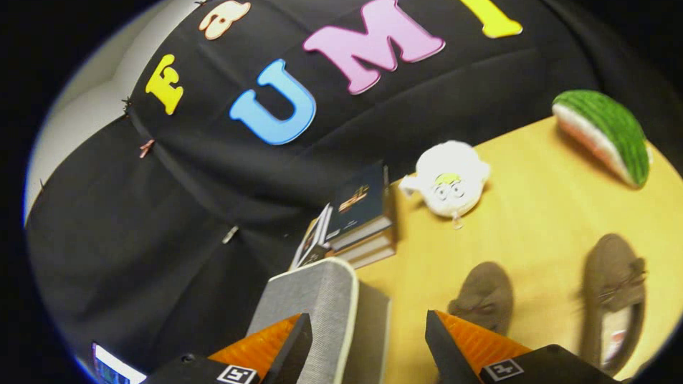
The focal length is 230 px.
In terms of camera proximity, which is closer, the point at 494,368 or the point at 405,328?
the point at 494,368

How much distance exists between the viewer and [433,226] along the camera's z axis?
49.8 centimetres

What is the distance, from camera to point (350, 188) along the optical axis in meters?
0.69

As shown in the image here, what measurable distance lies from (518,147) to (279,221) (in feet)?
3.52

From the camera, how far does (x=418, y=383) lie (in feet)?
0.74

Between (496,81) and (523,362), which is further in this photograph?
(496,81)

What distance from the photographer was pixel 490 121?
2.094ft

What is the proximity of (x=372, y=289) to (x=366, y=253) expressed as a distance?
164 mm

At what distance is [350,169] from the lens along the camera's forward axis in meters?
0.90

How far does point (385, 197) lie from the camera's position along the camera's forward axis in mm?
516

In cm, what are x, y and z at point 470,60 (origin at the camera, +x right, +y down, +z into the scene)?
(37.3, -49.4, 54.2)

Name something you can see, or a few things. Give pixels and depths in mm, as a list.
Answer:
- table [549, 198]: 315 mm

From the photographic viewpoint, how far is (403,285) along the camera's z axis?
0.43 m

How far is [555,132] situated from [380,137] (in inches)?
22.20

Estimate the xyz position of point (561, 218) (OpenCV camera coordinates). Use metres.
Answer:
(0.370, 0.034, 0.267)

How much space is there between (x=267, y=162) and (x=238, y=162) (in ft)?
0.53

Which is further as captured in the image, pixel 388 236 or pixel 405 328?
pixel 388 236

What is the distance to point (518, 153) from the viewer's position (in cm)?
46.4
